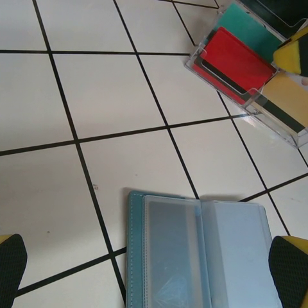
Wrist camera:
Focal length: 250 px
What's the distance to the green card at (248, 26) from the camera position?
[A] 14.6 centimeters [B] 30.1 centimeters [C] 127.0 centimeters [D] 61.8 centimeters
B

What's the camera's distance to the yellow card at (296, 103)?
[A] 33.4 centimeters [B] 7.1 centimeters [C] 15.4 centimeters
A

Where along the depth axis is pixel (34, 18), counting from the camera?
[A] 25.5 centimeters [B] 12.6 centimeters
A

